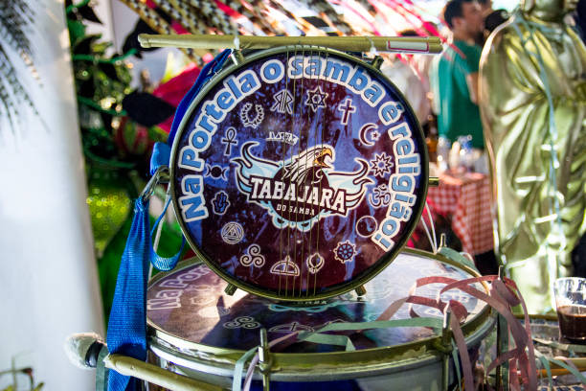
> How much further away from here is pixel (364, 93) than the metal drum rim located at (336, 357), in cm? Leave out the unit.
13.9
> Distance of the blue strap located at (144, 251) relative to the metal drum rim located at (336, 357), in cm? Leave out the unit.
29.8
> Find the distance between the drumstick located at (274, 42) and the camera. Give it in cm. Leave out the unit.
102.3
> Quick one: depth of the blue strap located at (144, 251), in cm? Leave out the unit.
100.1
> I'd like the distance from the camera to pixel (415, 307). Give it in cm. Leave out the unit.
104.7
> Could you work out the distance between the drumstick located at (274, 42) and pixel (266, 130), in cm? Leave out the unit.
12.0
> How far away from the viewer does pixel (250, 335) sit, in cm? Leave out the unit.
96.2
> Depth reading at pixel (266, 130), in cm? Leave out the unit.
103.0
